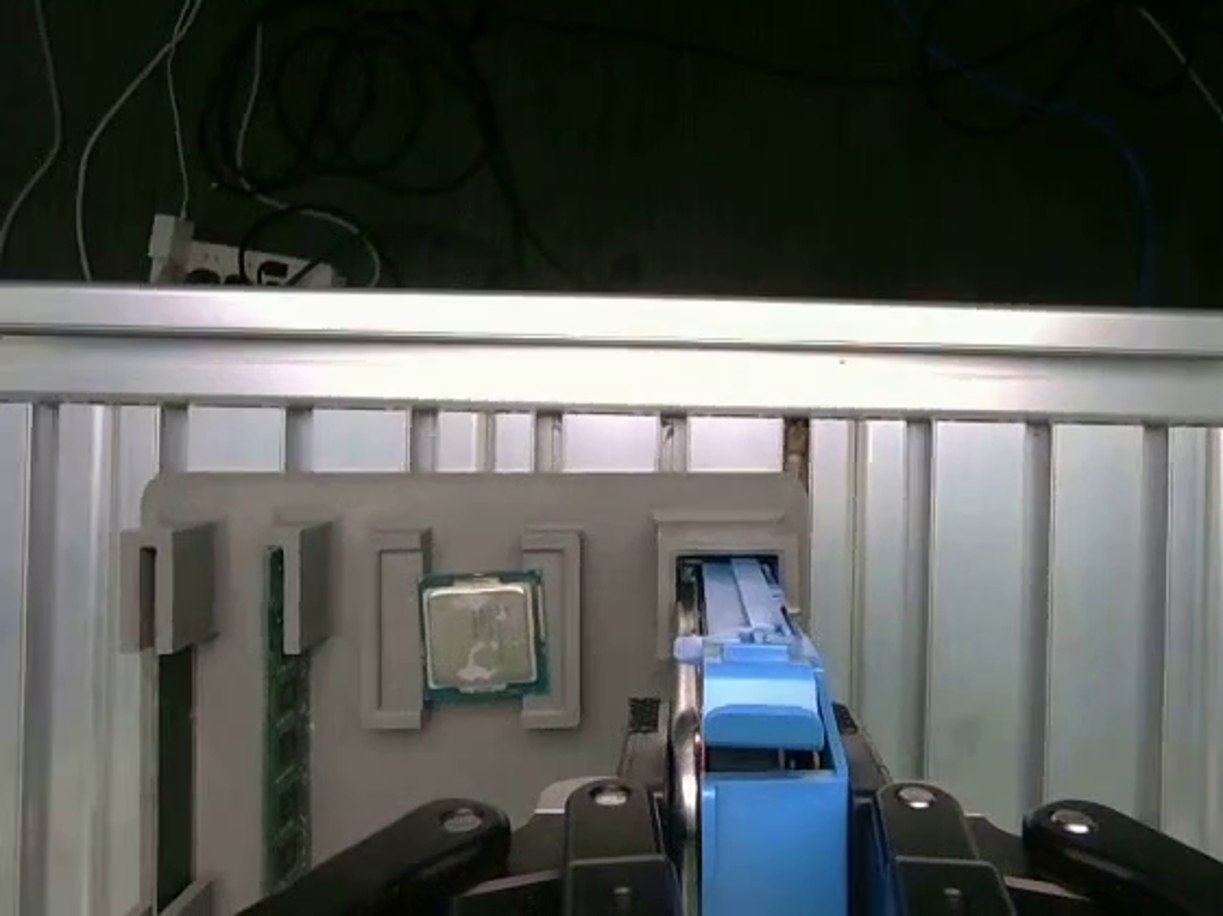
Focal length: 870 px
Width-wise, the square processor chip comes in at 34 mm.
The square processor chip has a depth from the camera of 254 mm.
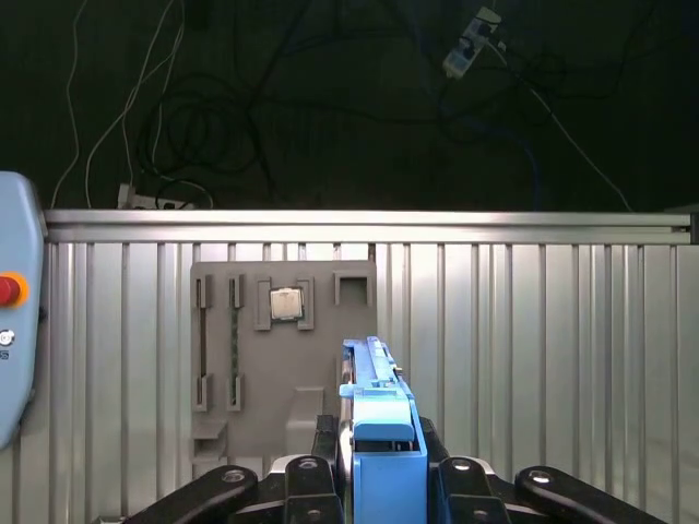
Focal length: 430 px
Width-wise, the small square silver chip comes in at 34 mm.
The small square silver chip has a depth from the camera of 469 mm.
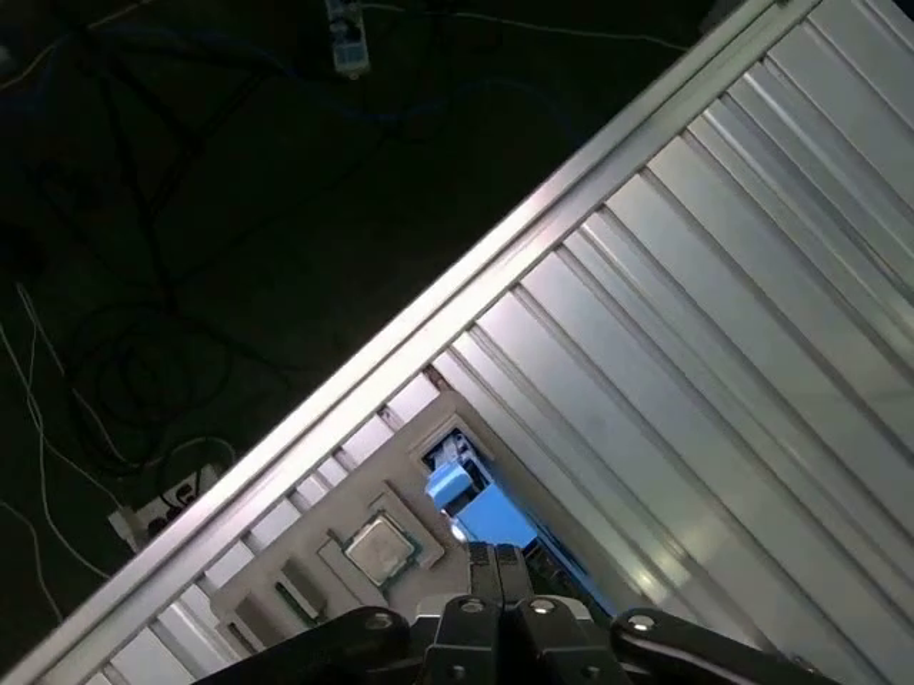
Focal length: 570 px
Width-wise, the small square silvery chip comes in at 35 mm.
The small square silvery chip has a depth from the camera of 344 mm.
